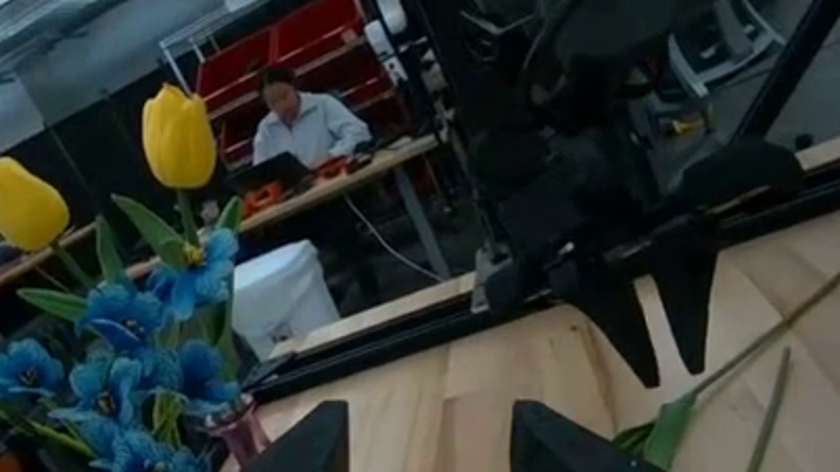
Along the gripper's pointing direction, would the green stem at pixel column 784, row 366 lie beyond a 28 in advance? No
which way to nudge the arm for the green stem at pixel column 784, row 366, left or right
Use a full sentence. Relative to the gripper, the green stem at pixel column 784, row 366 is on the right.
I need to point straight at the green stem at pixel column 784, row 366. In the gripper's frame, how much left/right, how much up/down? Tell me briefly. Move 10.3 in to the right and 5.2 in down.
